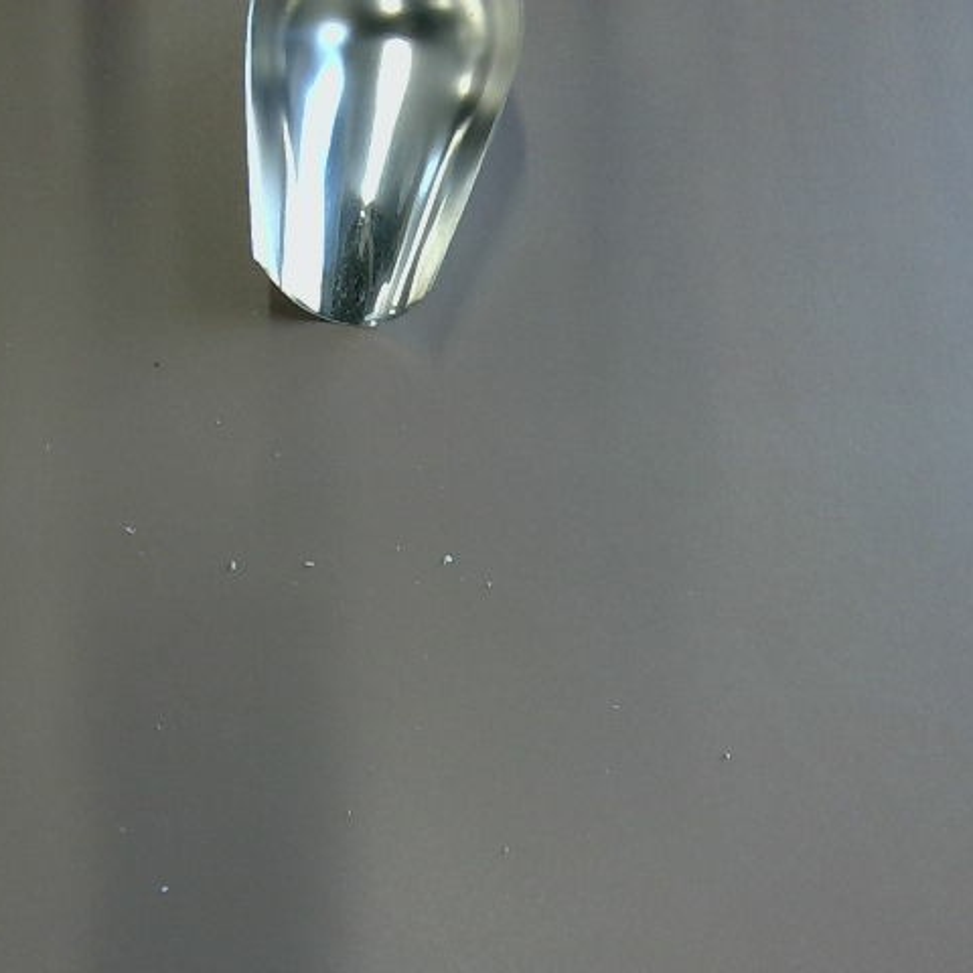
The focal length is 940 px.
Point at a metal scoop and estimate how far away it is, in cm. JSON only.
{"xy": [367, 140], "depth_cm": 33.7}
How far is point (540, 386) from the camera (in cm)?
34.8
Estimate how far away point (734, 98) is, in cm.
35.2
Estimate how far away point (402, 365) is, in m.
0.353
